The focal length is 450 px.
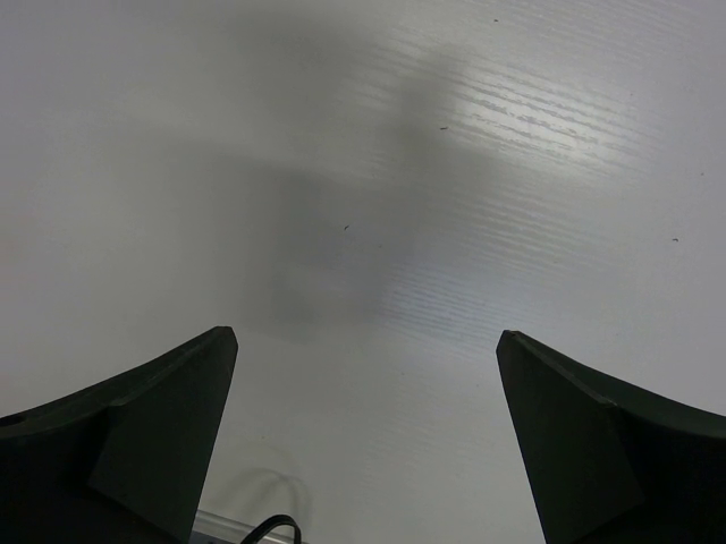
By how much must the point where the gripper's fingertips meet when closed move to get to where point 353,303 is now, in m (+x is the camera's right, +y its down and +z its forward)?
(-0.007, -0.008, 0.095)

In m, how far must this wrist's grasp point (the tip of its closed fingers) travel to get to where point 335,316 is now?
0.100

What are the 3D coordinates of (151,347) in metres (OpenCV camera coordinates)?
(-0.134, 0.043, 0.270)

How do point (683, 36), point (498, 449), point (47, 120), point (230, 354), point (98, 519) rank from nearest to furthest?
point (98, 519) → point (230, 354) → point (683, 36) → point (47, 120) → point (498, 449)

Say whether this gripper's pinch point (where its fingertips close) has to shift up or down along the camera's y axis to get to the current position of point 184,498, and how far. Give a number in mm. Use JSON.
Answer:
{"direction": "down", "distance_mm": 34}

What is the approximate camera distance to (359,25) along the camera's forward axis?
0.194m

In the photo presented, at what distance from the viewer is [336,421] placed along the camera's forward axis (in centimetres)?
27.4

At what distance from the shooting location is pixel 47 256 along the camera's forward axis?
0.255 m

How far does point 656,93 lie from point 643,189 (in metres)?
0.042

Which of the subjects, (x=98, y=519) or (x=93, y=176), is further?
(x=93, y=176)

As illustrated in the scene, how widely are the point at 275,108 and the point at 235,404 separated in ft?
0.583

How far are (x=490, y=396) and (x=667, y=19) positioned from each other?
0.196 meters

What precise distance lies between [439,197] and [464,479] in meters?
0.180

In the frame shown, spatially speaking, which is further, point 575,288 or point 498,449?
point 498,449

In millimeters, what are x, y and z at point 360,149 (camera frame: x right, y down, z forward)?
(-5, -61, 213)

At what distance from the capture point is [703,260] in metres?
0.213

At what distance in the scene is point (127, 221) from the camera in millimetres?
241

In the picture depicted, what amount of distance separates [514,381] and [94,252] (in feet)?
0.772

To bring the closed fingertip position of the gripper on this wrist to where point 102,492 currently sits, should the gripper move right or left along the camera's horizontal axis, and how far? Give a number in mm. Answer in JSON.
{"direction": "left", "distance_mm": 44}

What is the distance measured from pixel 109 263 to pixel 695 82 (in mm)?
303

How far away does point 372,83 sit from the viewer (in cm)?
20.2

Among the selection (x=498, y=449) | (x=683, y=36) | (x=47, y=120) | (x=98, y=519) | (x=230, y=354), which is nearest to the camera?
(x=98, y=519)

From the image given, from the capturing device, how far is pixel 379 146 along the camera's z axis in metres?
0.212

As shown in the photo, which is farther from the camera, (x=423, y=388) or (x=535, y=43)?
(x=423, y=388)

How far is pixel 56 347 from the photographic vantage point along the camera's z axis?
0.279 meters

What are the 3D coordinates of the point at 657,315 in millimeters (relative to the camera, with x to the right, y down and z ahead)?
(146, 19, 226)

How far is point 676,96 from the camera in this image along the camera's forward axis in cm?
19.0
